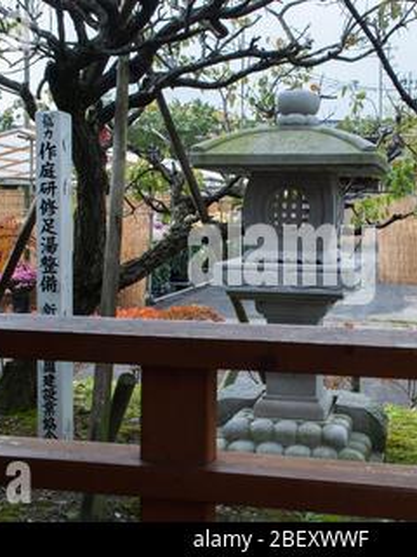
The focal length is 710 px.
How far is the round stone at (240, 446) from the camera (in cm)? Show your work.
Endpoints: (226, 446), (254, 448)
Physical size: about 16.8 cm
Apparent size = sqrt((254 - 226)^2 + (448 - 446)^2) = 28 px
Depth = focal length * physical size / apparent size = 710 * 16.8 / 28 = 426.0 cm
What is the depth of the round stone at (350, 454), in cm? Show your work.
Endpoints: (338, 454), (365, 456)
Physical size: about 15.5 cm
Apparent size = sqrt((365 - 338)^2 + (456 - 454)^2) = 27 px
Depth = focal length * physical size / apparent size = 710 * 15.5 / 27 = 407.6 cm
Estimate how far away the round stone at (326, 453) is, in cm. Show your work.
Endpoints: (311, 451), (337, 453)
Physical size: about 15.4 cm
Apparent size = sqrt((337 - 311)^2 + (453 - 451)^2) = 26 px
Depth = focal length * physical size / apparent size = 710 * 15.4 / 26 = 420.5 cm
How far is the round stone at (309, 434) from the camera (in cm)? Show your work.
Endpoints: (310, 421), (310, 448)
Physical size: about 16.0 cm
Apparent size = 448 - 421 = 27 px
Depth = focal length * physical size / apparent size = 710 * 16.0 / 27 = 420.7 cm
